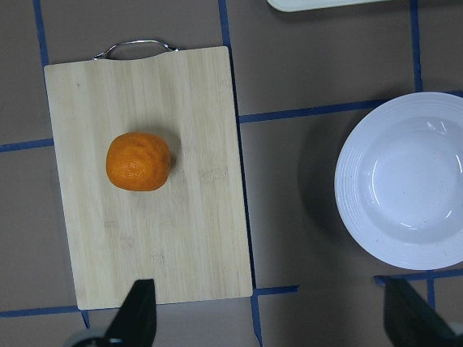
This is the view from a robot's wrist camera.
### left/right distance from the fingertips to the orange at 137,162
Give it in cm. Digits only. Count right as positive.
-12.7

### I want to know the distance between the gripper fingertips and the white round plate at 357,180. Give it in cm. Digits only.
34.1

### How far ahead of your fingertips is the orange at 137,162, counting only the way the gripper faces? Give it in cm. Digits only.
27.2

